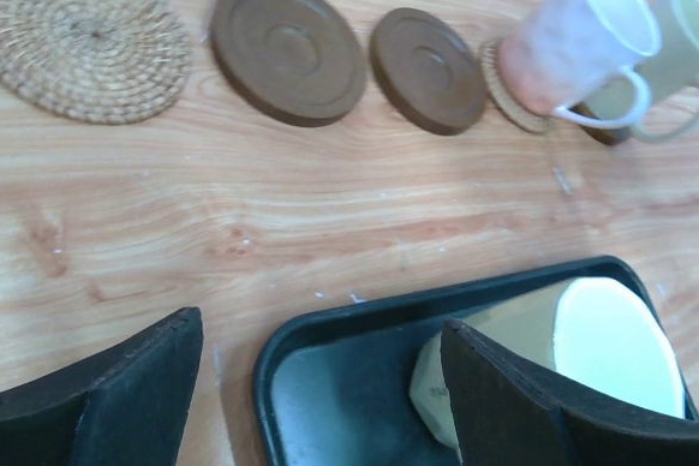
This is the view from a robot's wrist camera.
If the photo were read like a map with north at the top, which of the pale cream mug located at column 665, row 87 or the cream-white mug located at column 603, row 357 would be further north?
the pale cream mug
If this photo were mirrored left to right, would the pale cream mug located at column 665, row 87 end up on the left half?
yes
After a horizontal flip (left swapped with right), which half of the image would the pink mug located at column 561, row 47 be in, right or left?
left
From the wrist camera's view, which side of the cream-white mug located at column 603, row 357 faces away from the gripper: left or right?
right
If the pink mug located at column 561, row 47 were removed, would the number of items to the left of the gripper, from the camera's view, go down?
no
